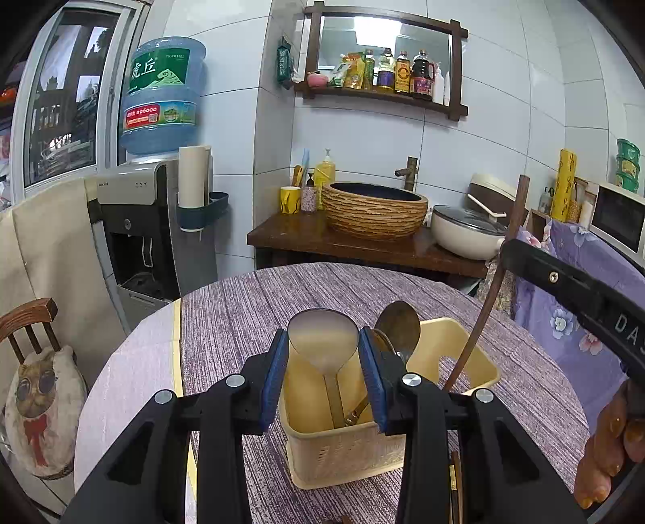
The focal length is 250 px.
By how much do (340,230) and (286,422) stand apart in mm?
749

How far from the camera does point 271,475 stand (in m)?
0.176

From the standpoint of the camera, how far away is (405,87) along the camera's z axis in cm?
77.0

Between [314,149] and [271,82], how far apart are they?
40.9 cm

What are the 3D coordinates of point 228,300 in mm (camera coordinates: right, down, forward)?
(-174, 53, 429)

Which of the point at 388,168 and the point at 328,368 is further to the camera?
the point at 388,168

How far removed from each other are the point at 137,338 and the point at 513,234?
0.461 m

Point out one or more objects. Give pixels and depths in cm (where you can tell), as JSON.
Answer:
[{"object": "white pot", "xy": [467, 233], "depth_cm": 64.8}, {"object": "wooden spoon", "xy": [485, 311]}, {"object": "cream plastic utensil basket", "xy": [342, 455], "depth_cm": 12.0}, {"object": "woven basin", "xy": [375, 213], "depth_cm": 70.0}, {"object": "metal ladle", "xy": [322, 334], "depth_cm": 12.0}, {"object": "purple-clothed round table", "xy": [249, 306], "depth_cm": 41.9}]

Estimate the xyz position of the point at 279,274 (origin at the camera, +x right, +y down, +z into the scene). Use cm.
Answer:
(-9.5, 0.7, 52.8)

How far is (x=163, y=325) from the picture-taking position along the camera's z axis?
13.29 inches

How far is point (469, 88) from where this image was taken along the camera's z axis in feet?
2.500

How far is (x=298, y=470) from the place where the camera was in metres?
0.142

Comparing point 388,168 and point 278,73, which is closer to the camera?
point 278,73

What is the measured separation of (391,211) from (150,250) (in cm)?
72.1

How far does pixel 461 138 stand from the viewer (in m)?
0.889

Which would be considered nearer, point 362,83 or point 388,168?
point 362,83

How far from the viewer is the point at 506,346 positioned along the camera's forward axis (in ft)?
1.173

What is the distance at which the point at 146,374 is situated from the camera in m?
0.249
